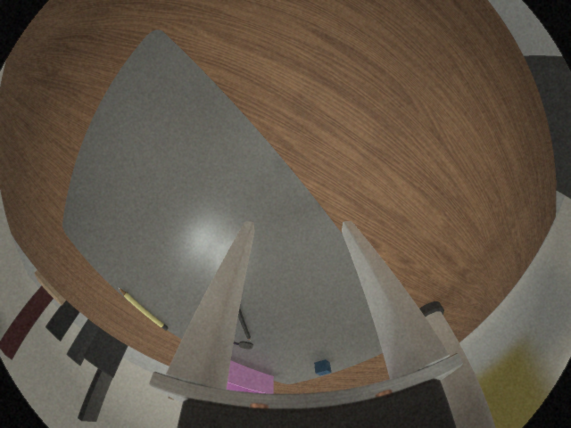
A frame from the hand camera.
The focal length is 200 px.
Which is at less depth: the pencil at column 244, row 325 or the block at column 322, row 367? The pencil
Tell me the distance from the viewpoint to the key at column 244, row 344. 30.4 cm
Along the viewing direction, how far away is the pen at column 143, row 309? 26.7 cm
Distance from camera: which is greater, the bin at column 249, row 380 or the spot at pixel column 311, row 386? The spot at pixel column 311, row 386
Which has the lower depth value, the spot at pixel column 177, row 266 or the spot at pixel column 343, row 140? The spot at pixel column 343, row 140
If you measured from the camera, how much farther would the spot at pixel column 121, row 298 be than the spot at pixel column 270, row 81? 12.8 cm
